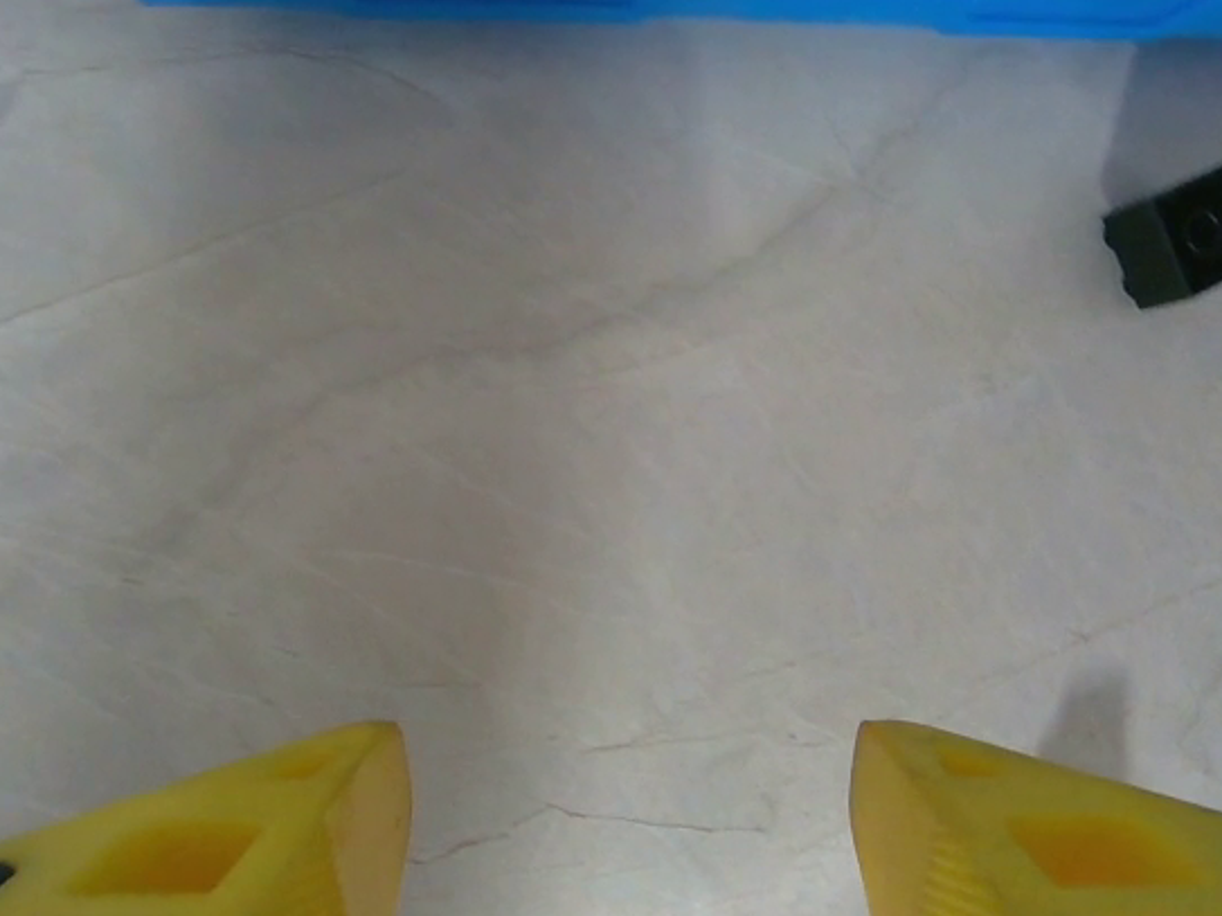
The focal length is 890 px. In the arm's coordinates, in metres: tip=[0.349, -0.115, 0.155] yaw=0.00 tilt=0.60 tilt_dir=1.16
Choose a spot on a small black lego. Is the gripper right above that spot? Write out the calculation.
Small black lego: pixel (1182, 241)
Going straight down, the gripper lands at: (486, 625)
Offset right in the image ≈ 0.194 m
Offset up in the image ≈ 0.103 m
Image right, in the arm's axes = (cos(yaw), sin(yaw)) = (cos(0.00), sin(0.00)) = (1.000, 0.000)
Image up, in the arm's axes = (-sin(yaw), cos(yaw)) = (0.000, 1.000)
Move = offset right · image right + offset up · image up = 0.194 · (1.000, 0.000) + 0.103 · (0.000, 1.000) = (0.194, 0.103) m
New position = tip + move = (0.349, -0.115) + (0.194, 0.103) = (0.543, -0.012) m
Length of the move = √(0.194² + 0.103²) = 0.220 m
Lined up (within 0.02 m)? 0.220 ≥ 0.02, so no
